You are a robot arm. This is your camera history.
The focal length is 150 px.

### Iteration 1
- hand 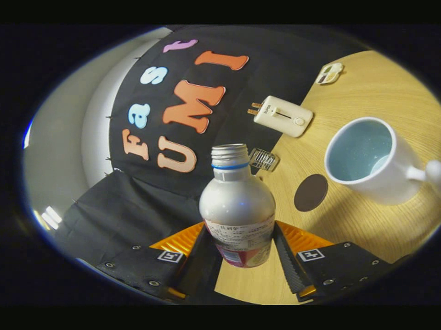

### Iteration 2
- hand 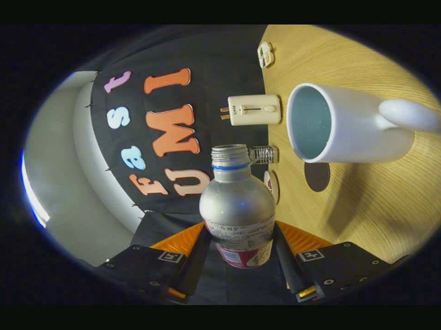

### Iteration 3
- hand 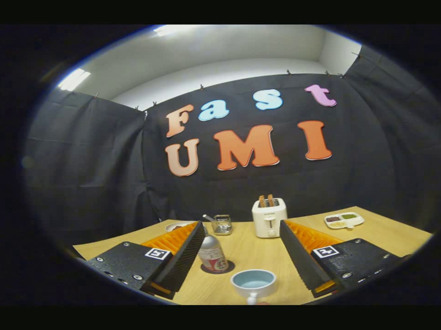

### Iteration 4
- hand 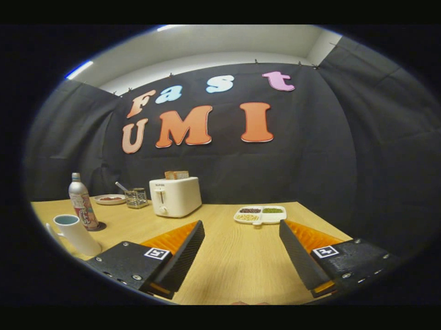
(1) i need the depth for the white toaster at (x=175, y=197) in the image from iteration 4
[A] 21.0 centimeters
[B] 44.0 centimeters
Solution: [B] 44.0 centimeters
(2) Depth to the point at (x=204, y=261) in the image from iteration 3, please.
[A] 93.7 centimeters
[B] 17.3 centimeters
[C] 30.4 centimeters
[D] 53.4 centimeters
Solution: [C] 30.4 centimeters
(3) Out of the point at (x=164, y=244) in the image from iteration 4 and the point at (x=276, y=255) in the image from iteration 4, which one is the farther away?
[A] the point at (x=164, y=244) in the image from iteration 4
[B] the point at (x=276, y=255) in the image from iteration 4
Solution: [B] the point at (x=276, y=255) in the image from iteration 4
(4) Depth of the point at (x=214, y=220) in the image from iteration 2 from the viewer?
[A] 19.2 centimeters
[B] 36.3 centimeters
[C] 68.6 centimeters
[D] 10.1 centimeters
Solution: [D] 10.1 centimeters
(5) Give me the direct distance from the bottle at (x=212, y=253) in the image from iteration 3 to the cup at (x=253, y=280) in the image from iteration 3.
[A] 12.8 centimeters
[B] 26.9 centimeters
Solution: [A] 12.8 centimeters
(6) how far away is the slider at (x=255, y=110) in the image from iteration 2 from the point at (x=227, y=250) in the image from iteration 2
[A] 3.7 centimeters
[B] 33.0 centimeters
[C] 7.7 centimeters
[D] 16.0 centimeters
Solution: [B] 33.0 centimeters
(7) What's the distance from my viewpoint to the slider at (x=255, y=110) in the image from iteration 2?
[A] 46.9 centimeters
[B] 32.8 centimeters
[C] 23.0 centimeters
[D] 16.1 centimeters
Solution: [B] 32.8 centimeters
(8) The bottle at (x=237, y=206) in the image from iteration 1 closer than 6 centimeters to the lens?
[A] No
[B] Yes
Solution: [A] No
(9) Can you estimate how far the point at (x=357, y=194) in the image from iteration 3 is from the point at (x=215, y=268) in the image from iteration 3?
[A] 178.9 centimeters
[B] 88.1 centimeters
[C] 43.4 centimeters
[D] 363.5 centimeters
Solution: [B] 88.1 centimeters
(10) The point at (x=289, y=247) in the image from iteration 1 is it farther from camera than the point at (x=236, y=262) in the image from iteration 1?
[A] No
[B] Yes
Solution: [A] No
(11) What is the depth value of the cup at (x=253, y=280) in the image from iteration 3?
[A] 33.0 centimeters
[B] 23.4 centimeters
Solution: [B] 23.4 centimeters
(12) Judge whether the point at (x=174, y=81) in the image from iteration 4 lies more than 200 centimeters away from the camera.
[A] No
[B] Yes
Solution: [A] No
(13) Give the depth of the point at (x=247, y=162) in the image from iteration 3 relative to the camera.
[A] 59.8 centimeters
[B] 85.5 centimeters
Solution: [B] 85.5 centimeters
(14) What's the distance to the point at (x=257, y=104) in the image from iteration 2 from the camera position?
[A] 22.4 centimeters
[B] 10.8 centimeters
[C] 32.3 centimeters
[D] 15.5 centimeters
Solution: [C] 32.3 centimeters
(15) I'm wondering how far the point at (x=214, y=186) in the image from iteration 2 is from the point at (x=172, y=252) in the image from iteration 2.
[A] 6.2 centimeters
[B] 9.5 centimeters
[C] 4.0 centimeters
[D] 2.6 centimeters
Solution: [A] 6.2 centimeters
